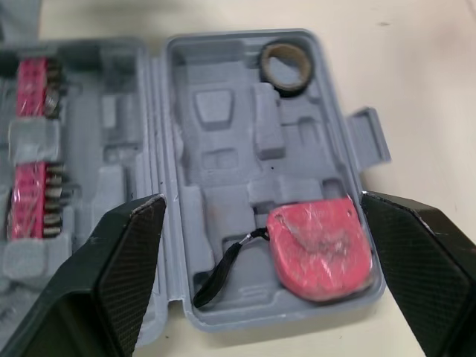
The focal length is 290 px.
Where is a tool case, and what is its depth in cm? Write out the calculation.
Position in the image: (166, 124)
Opposite edges: (194, 34), (194, 326)
Size in the image = 326 - 34 = 292 px
Actual size ~ 19.7 cm
Depth = focal length * actual size / size in the image = 290 * 19.7 / 292 = 19.6 cm
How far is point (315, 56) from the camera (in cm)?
22.8
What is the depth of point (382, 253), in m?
0.087
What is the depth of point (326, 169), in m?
0.204
